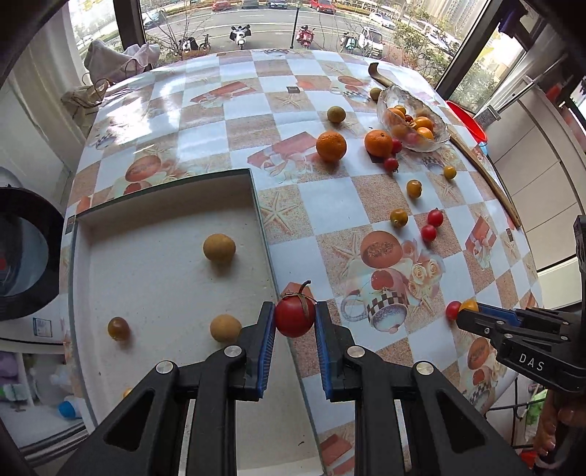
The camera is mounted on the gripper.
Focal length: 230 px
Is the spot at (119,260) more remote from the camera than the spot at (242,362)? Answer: yes
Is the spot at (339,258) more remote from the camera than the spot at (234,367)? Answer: yes
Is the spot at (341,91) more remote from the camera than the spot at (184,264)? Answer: yes
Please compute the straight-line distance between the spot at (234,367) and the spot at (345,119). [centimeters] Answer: 33.9
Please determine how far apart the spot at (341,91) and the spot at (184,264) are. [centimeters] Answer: 36.9
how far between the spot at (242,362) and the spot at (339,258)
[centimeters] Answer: 16.3
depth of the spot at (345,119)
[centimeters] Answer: 29.2
